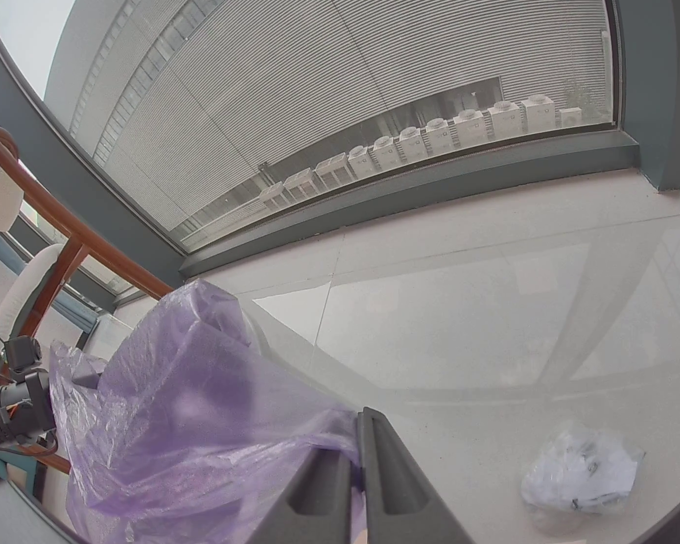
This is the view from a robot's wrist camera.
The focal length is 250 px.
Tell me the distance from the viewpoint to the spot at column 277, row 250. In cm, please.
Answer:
69.9cm or so.
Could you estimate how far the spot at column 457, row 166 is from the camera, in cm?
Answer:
44.9cm.
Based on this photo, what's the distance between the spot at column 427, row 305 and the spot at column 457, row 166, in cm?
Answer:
It comes to 28.9cm.
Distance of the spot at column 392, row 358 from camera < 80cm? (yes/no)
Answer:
yes
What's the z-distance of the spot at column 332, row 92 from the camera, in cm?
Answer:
Maybe 44.8cm.
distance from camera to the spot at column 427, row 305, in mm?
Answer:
About 364mm.
